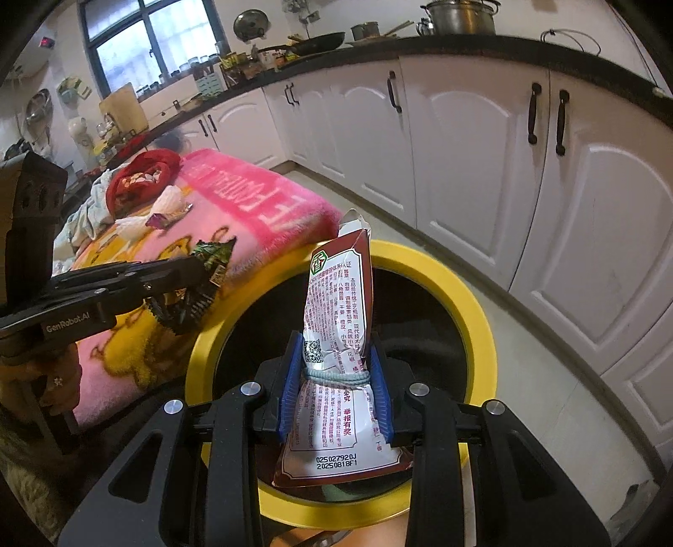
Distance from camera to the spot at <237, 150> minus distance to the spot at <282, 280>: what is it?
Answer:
Depth difference is 117.0 centimeters.
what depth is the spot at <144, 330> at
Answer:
It's roughly 20.3 centimeters from the lens.
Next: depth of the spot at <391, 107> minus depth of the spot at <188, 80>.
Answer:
Around -74.0 centimeters, I think.
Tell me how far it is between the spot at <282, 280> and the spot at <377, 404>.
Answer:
It comes to 22.0 centimeters.
